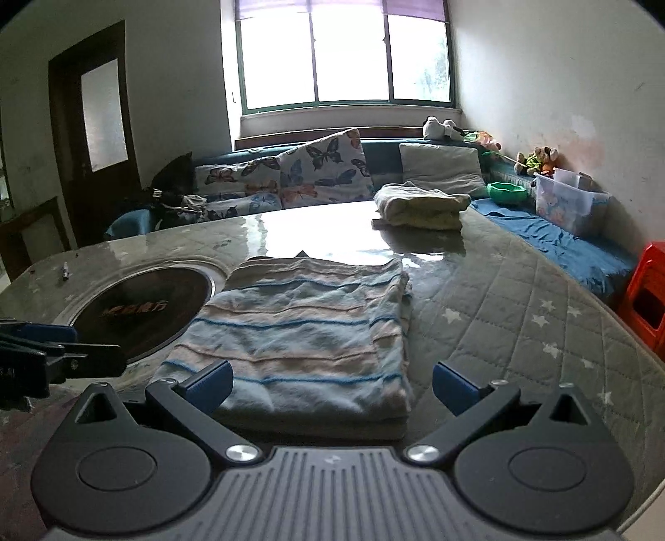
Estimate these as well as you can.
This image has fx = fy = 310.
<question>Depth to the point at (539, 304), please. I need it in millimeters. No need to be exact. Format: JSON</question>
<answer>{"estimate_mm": 293}</answer>
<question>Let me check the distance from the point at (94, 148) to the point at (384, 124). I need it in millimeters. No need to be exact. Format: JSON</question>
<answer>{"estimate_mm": 2668}</answer>
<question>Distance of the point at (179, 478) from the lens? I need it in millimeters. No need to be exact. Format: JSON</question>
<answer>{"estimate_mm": 44}</answer>
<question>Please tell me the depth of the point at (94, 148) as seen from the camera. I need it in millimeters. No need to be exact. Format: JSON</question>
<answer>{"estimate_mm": 1944}</answer>
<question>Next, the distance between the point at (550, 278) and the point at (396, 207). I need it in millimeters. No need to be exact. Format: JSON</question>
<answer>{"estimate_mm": 269}</answer>
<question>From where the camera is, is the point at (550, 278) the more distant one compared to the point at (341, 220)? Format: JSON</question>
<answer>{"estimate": false}</answer>
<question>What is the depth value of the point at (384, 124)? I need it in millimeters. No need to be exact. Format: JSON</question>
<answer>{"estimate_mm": 2431}</answer>
